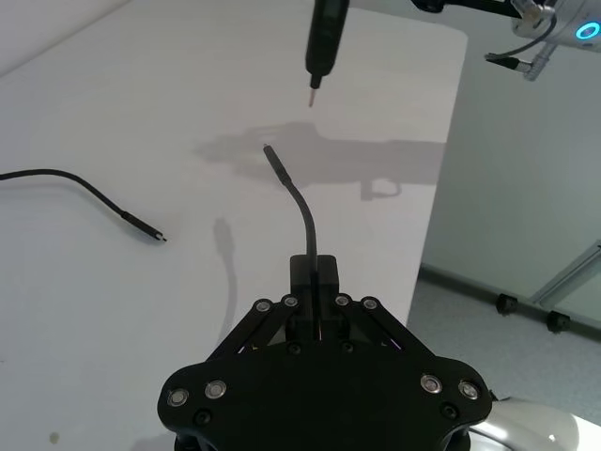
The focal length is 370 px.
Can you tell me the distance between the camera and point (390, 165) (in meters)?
0.36

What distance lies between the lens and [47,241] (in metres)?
0.29

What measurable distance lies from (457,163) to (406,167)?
1.763ft

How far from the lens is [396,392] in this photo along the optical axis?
0.323ft

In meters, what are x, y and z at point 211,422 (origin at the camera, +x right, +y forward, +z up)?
(-0.022, 0.092, -0.049)

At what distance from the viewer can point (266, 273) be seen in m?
0.28

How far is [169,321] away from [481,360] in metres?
1.04

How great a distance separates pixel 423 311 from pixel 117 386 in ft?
3.40

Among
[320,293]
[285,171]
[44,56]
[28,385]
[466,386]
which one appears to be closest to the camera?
[466,386]

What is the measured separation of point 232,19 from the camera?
573mm

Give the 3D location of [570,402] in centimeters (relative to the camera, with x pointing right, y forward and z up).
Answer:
(72.5, 97.9, -47.0)

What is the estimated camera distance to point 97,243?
0.29 m

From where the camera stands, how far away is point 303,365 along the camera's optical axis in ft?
0.35

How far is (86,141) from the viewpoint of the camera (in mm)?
370

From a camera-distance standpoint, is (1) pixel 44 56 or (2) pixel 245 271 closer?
(2) pixel 245 271

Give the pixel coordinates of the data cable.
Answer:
(306, 223)

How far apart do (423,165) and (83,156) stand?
1.086ft

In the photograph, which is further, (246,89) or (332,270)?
(246,89)
